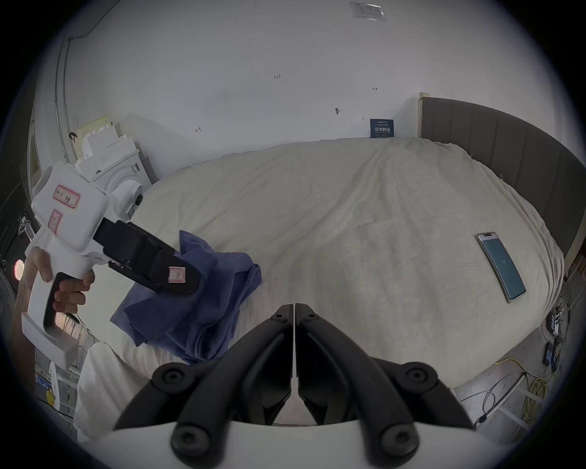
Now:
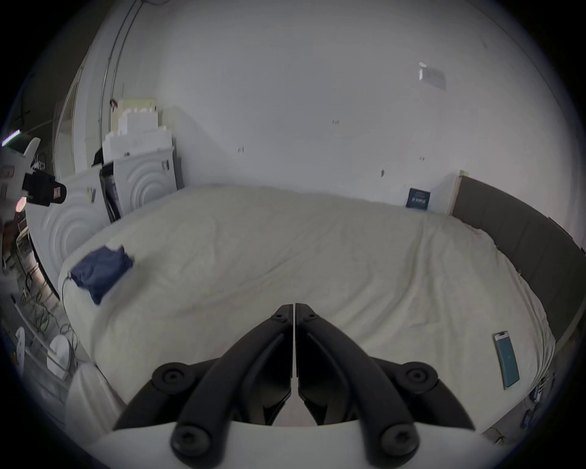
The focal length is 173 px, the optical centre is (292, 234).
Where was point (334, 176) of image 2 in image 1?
[289, 125]
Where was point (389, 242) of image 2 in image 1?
[340, 164]
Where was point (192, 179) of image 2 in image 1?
[162, 170]
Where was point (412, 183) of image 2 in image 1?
[370, 113]
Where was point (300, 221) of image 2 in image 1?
[254, 170]
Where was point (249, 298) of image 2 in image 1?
[203, 236]
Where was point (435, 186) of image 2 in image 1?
[396, 112]
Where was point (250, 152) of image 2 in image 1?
[206, 129]
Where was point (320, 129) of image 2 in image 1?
[265, 87]
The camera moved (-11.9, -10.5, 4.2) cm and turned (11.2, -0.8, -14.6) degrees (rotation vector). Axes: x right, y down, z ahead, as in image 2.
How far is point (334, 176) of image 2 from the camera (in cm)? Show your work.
In image 1: (289, 125)
Lens distortion: too large to triangulate
Depth by eye ≈ 106.8 cm
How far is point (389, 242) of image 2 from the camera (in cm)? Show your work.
In image 1: (340, 164)
Lens distortion: too large to triangulate
Depth by eye ≈ 53.0 cm
